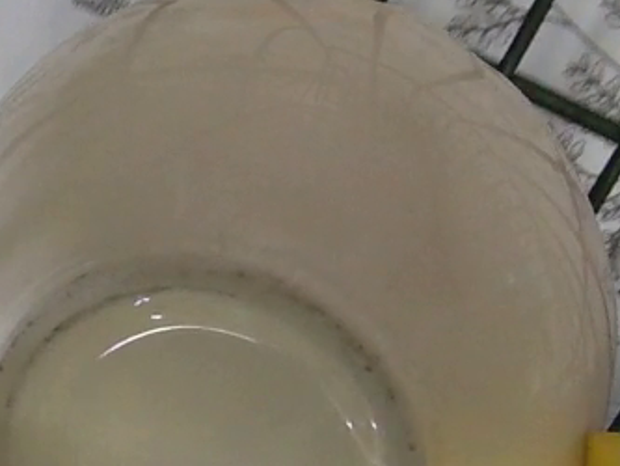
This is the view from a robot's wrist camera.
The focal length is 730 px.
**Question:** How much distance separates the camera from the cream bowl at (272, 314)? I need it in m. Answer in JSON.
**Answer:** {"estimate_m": 0.073}

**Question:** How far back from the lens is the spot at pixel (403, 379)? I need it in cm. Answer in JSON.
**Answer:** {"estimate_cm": 7.6}

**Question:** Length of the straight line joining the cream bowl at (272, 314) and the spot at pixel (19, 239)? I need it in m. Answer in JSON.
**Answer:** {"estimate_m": 0.032}

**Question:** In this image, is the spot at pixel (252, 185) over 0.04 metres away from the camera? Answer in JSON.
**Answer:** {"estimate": true}

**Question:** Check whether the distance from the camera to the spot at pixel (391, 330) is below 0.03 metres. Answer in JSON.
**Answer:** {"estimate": false}

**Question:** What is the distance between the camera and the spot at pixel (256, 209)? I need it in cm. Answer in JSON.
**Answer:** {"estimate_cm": 7.6}

